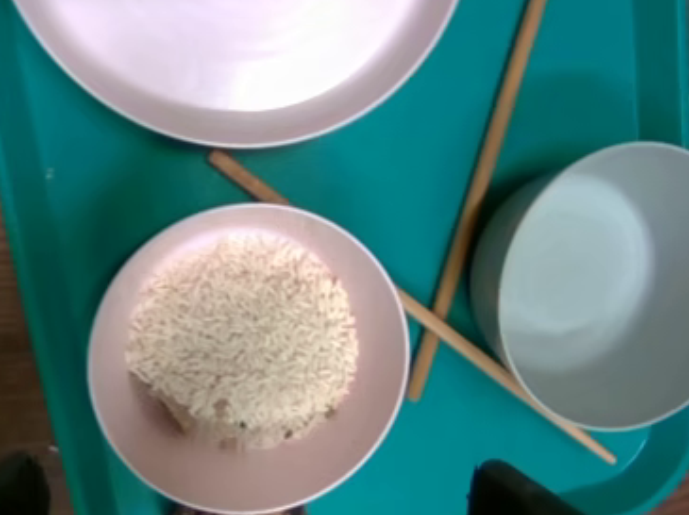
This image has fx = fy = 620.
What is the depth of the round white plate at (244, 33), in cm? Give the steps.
Real size: about 15.5 cm
Opposite edges: (36, 36), (436, 36)
Apparent size = 436 - 36 = 400 px
Distance from the camera = focal length * real size / apparent size = 620 * 15.5 / 400 = 24.0 cm
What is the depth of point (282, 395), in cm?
25.9
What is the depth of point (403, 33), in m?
0.253
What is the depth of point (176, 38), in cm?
24.5
